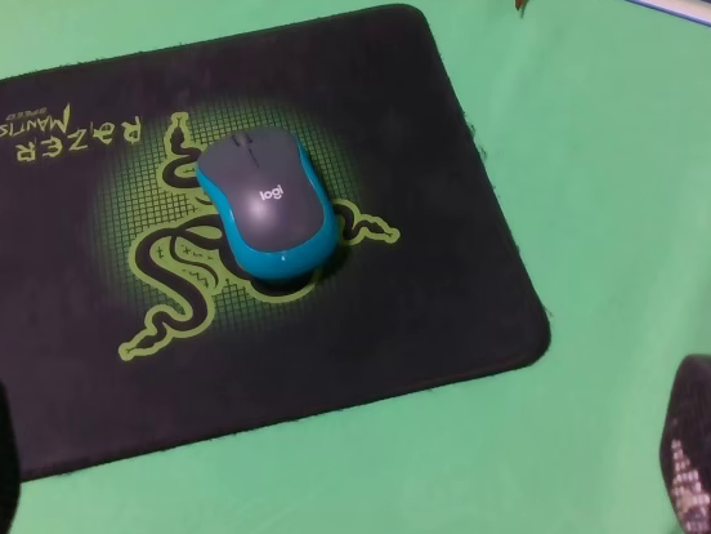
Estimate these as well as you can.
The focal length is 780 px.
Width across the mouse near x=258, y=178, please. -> About 5.1 centimeters.
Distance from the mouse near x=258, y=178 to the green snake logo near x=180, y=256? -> About 5.8 centimeters.
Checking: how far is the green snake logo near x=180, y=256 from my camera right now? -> About 39.1 centimeters.
